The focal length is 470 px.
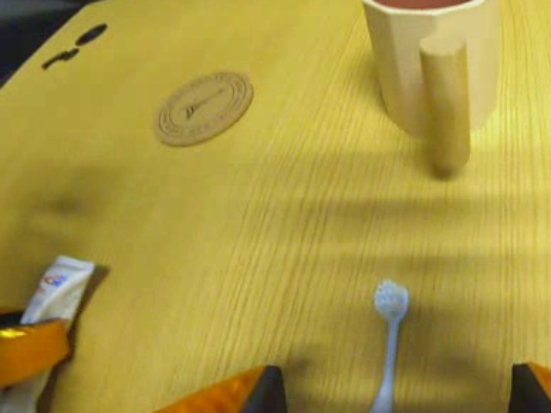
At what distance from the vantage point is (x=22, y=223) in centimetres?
36.5

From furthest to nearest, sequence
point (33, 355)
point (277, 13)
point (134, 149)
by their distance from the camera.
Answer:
1. point (277, 13)
2. point (134, 149)
3. point (33, 355)

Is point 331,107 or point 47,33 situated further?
point 47,33

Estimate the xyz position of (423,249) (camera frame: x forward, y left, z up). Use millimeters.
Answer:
(224, -75, -26)

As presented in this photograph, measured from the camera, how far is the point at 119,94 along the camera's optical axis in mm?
441

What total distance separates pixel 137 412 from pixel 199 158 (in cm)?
20.1

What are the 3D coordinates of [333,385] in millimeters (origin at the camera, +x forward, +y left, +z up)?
(199, -23, -96)

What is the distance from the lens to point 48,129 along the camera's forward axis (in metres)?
0.451

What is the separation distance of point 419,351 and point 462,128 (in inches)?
4.83

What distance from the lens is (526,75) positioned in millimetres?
270

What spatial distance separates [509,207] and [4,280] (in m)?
0.376

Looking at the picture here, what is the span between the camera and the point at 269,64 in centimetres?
37.9

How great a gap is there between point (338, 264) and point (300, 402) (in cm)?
8.4

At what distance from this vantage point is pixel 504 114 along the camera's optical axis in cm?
25.7

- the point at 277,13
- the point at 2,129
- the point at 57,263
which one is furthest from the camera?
the point at 2,129

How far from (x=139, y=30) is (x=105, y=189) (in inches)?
12.11

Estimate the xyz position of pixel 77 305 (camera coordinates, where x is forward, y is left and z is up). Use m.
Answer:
(0.276, 0.134, -0.074)

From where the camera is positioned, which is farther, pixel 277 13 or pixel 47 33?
pixel 47 33

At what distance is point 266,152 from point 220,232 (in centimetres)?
7.2

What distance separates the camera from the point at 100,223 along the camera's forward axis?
32.6 cm

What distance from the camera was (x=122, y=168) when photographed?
1.175ft

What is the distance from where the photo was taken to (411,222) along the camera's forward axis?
23.7cm
